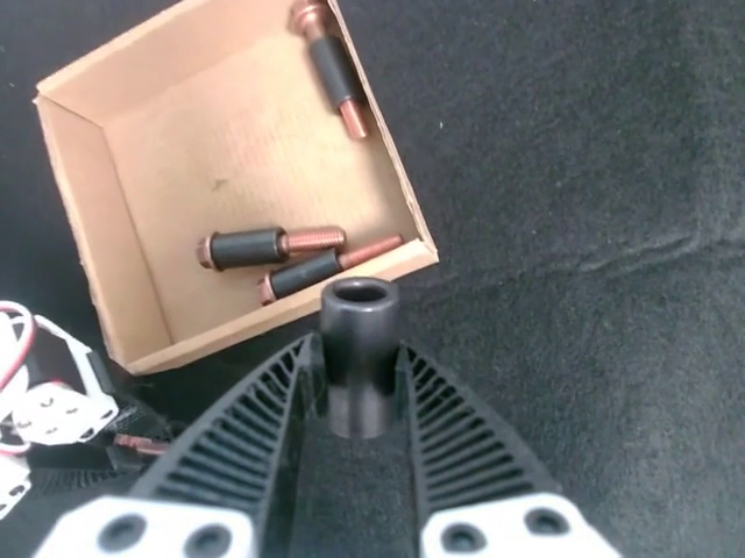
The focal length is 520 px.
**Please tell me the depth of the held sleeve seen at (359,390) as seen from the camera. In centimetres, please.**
12.7

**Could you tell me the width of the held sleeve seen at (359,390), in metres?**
0.017

